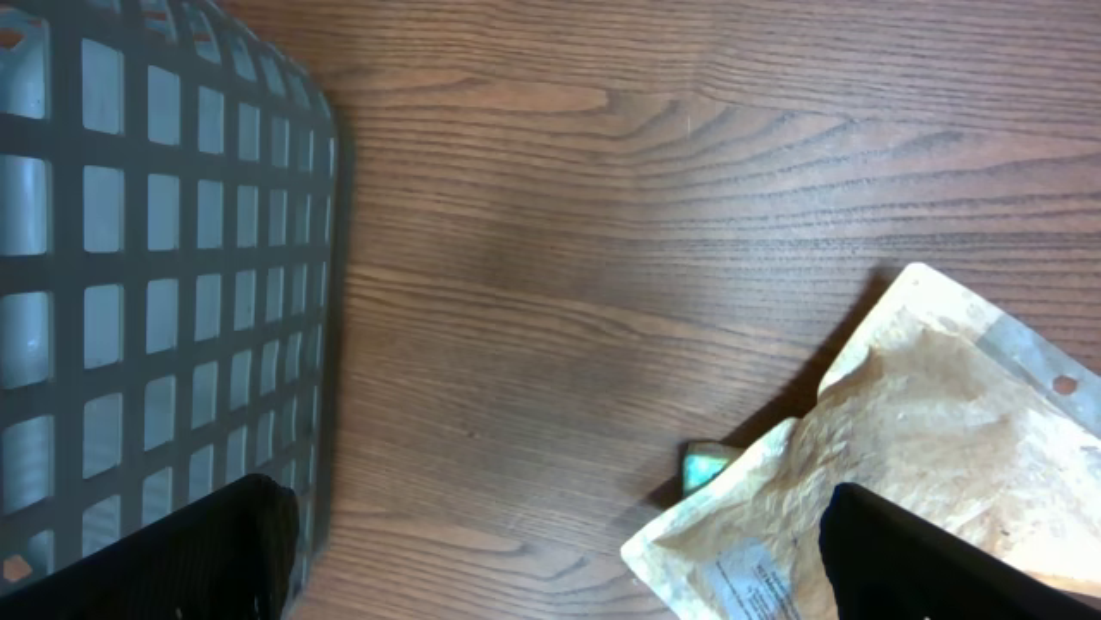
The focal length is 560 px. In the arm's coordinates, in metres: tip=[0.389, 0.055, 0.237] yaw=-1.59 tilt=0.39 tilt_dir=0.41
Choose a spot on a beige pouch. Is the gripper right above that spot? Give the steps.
Beige pouch: pixel (947, 424)
Going straight down, the gripper lands at: (620, 329)
Offset right in the picture ≈ 0.143 m
Offset up in the picture ≈ -0.026 m
Picture right, in the arm's axes = (cos(yaw), sin(yaw)) = (cos(-1.59), sin(-1.59)) = (-0.019, -1.000)
Picture up, in the arm's axes = (-sin(yaw), cos(yaw)) = (1.000, -0.019)
Move = offset right × picture right + offset up × picture up = 0.143 × (-0.019, -1.000) + (-0.026) × (1.000, -0.019) = (-0.029, -0.143) m
Target = tip + move = (0.389, 0.055) + (-0.029, -0.143) = (0.360, -0.088) m
Distance to move = √((-0.029)² + (-0.143)²) = 0.146 m
Lined up (within 0.02 m)? 0.146 ≥ 0.02, so no
